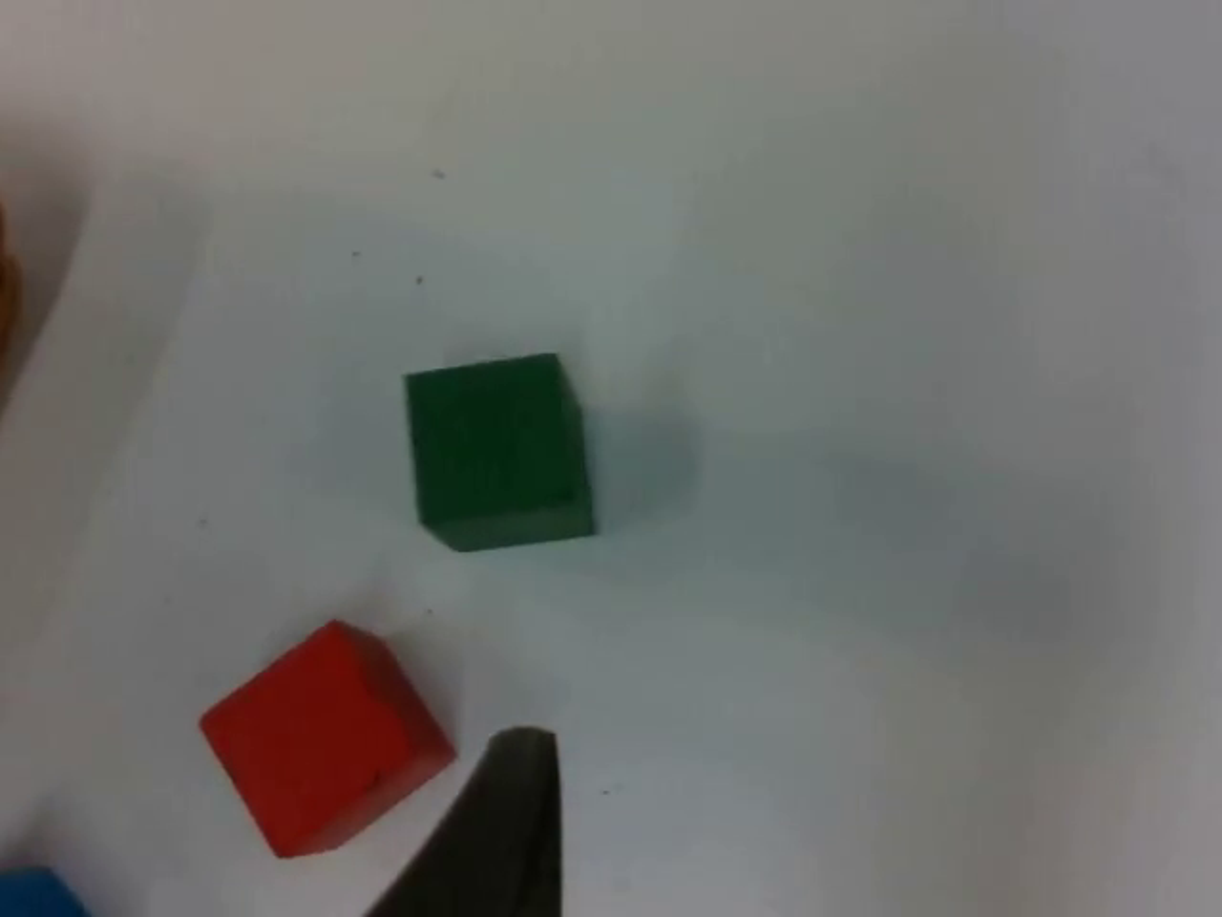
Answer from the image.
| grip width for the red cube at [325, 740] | 6.0 centimeters |
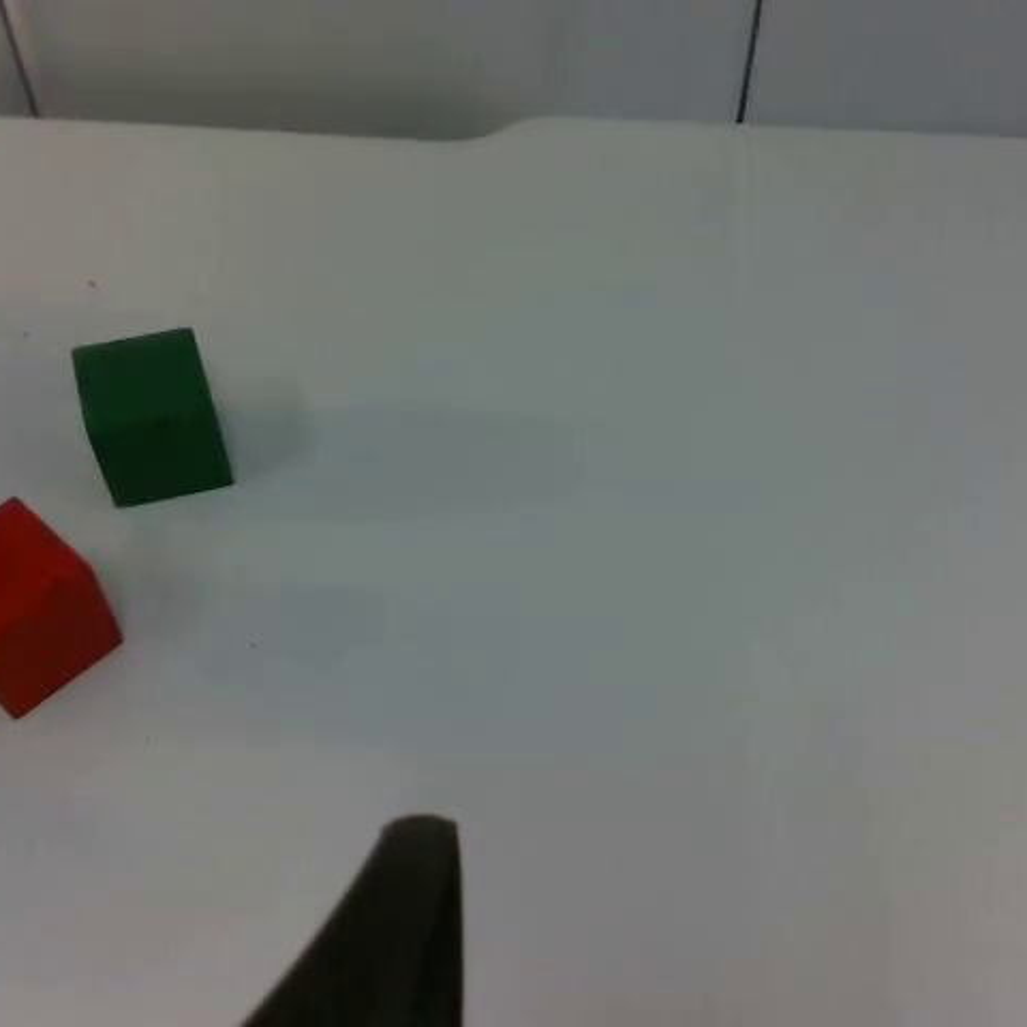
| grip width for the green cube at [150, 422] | 4.9 centimeters |
